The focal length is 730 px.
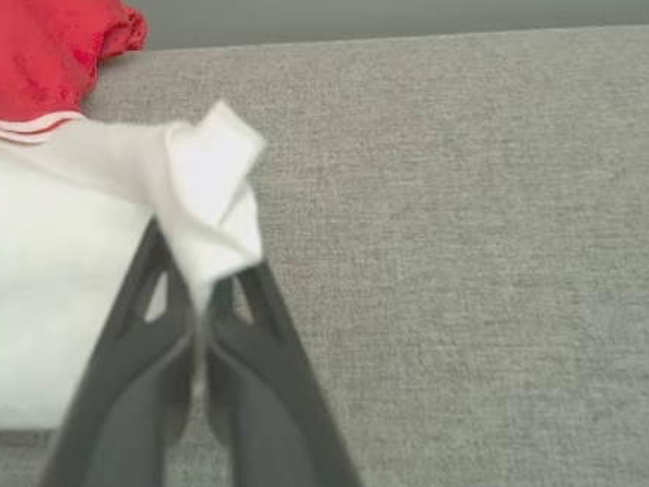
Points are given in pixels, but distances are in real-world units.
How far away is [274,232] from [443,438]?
67mm

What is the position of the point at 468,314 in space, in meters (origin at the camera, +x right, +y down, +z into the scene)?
(0.035, 0.017, 0.198)

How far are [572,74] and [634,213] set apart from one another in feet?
0.186

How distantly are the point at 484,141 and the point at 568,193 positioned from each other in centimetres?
2.8

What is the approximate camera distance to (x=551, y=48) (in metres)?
0.261

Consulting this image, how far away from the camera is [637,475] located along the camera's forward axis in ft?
0.593

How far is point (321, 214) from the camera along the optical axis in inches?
8.31

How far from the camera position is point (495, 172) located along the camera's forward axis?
0.225 meters

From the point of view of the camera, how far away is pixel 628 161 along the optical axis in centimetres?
23.1

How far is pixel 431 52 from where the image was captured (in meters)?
0.256

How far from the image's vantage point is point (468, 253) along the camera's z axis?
0.683ft

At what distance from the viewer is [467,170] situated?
0.225 metres

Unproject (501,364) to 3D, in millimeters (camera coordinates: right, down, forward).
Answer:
(41, 28, 191)

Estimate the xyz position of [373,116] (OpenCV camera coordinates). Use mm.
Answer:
(15, -40, 236)

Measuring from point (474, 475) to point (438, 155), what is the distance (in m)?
0.093

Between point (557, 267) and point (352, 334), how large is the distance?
2.30 inches

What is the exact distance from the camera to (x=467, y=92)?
0.802 feet
